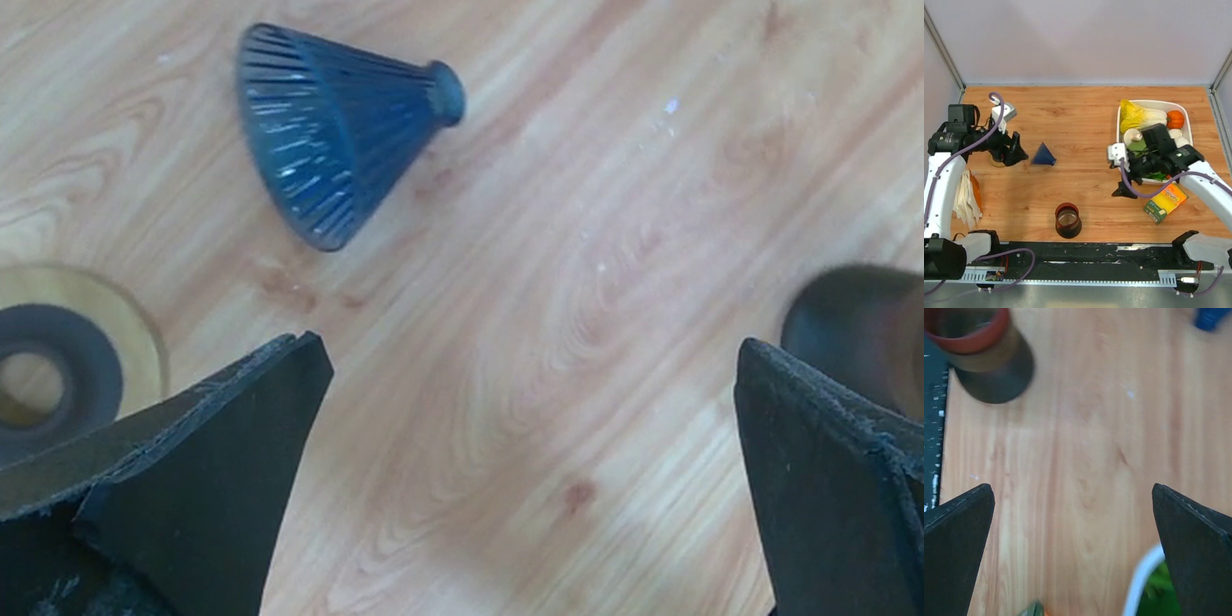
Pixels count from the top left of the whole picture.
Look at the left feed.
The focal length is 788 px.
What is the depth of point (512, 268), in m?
0.38
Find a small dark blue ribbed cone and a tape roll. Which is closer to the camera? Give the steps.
Small dark blue ribbed cone: pixel (334, 130), depth ≈ 28.9 cm
Tape roll: pixel (31, 385), depth ≈ 32.9 cm
Depths: 28.9 < 32.9
Closer: small dark blue ribbed cone
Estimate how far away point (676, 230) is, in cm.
39.8
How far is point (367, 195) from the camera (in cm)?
31.1
